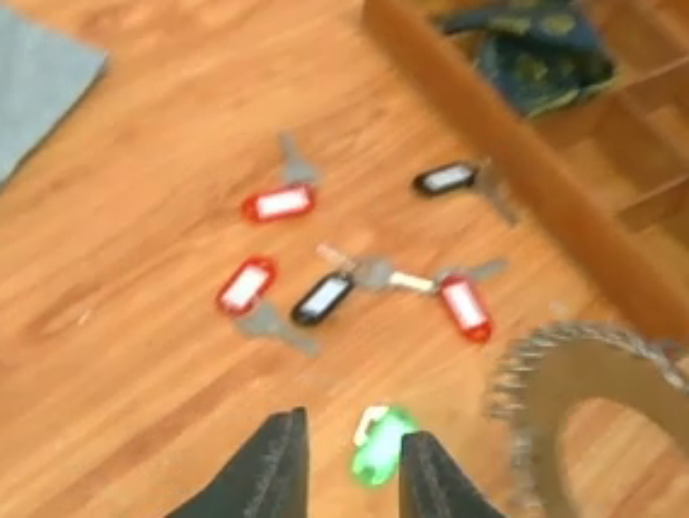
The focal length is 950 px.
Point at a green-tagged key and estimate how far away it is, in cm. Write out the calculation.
Location: (380, 441)
Edges: (359, 483), (397, 407)
Size in pixels = sqrt((397 - 359)^2 + (483 - 407)^2) = 85 px
Physical size: about 4.8 cm
Distance from the camera = focal length * physical size / size in pixels = 950 * 4.8 / 85 = 53.6 cm
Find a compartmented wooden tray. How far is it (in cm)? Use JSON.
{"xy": [528, 158], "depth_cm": 61.5}
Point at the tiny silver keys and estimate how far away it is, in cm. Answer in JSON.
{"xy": [322, 298], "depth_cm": 56.4}
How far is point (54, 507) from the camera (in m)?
0.48
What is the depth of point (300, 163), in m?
0.63
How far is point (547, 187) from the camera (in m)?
0.61
